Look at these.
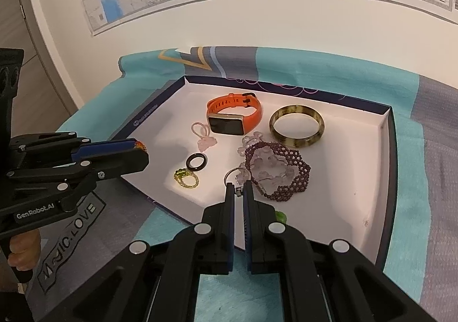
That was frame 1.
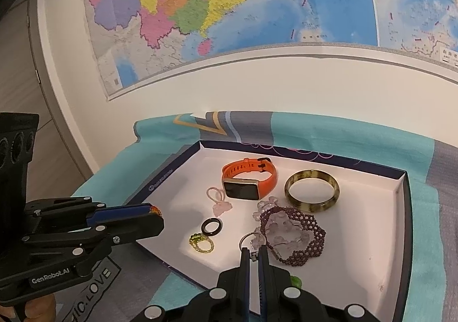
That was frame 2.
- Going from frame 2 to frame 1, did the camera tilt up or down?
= down
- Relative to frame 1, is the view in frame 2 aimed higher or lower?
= higher
